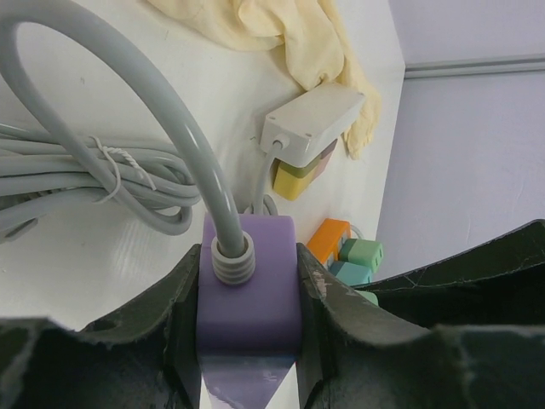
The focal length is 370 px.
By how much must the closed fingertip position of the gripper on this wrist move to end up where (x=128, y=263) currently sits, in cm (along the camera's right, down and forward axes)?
(-8.1, 1.8, 7.6)

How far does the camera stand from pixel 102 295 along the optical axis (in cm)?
21.1

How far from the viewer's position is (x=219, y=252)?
0.356 ft

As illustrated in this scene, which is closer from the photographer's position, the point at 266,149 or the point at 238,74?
the point at 238,74

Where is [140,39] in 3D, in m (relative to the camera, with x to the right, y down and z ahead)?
(-0.078, -0.098, 0.214)

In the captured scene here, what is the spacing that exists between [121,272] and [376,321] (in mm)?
186

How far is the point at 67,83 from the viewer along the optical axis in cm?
17.9

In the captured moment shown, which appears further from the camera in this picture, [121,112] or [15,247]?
[121,112]

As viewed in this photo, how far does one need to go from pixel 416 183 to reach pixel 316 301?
2.652 feet

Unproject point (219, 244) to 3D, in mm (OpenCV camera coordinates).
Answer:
(-16, 12, 109)

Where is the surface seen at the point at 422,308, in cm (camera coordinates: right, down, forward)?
(7.6, 5.3, 19.0)

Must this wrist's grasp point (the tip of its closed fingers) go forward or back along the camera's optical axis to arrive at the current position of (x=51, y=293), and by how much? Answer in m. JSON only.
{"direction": "forward", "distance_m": 0.035}

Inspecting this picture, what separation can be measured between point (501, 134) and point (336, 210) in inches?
18.67

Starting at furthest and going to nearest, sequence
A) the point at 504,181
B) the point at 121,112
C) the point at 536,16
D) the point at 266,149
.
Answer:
1. the point at 504,181
2. the point at 536,16
3. the point at 266,149
4. the point at 121,112

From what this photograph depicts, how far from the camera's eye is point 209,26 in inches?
9.52

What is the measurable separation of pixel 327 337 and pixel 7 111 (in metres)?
0.167

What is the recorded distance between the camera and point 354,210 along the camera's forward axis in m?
0.617

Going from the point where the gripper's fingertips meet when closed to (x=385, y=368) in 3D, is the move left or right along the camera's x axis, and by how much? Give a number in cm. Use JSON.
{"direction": "right", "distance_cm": 2.4}

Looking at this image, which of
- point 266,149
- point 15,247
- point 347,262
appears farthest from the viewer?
point 347,262

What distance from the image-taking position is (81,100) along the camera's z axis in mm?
186

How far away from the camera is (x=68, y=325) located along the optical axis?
0.194 metres

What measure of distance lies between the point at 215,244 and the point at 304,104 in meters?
0.280

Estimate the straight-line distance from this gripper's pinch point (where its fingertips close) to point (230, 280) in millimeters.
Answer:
38

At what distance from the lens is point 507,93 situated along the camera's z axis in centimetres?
79.3

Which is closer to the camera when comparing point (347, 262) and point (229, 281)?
point (229, 281)

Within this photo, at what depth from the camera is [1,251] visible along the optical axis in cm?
16.1
